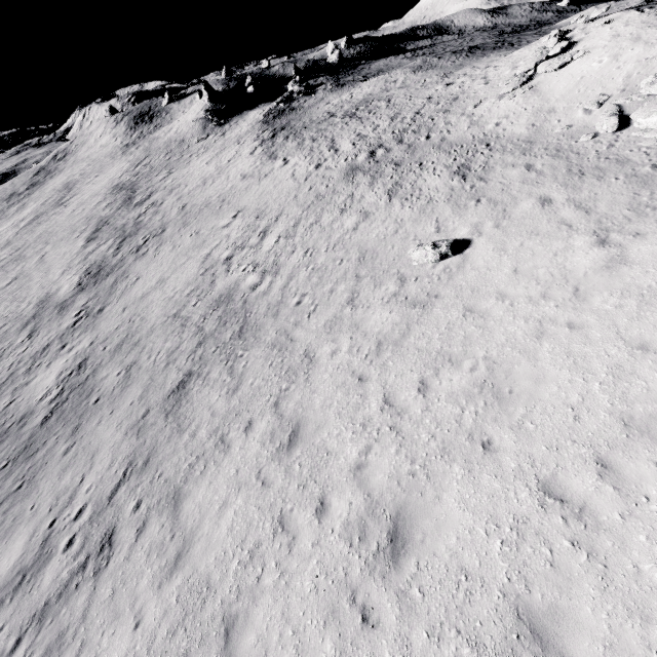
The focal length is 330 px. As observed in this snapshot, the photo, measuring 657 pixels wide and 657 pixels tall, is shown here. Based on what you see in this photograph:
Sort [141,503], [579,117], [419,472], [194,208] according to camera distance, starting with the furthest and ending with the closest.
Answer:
[194,208] → [579,117] → [141,503] → [419,472]

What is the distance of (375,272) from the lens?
1455 cm

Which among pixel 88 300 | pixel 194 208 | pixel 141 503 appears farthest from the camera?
pixel 194 208

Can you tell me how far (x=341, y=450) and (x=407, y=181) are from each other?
626 inches

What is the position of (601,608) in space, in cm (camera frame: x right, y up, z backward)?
(412, -423, -496)

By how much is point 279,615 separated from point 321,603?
0.98 metres

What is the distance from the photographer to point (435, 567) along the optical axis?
6223mm

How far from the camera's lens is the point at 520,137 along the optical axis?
55.7 ft

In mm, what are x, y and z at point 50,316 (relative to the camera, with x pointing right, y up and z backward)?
(-19482, 828, -23047)

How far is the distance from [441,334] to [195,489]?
30.0ft

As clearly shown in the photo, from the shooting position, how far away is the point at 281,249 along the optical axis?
63.5 feet

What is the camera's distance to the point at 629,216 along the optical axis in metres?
10.6

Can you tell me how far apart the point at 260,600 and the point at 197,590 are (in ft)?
6.11

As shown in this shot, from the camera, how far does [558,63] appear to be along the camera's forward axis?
1844cm

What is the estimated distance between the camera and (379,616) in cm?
607

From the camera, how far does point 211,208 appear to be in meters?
27.4

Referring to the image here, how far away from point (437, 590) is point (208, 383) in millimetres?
10759

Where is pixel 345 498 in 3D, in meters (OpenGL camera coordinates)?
(0.41, -4.13, -7.98)

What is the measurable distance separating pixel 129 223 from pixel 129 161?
2820 centimetres

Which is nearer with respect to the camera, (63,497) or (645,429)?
(645,429)

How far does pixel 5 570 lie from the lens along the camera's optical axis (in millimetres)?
10273

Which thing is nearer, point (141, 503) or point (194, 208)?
point (141, 503)

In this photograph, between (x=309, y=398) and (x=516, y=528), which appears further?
(x=309, y=398)
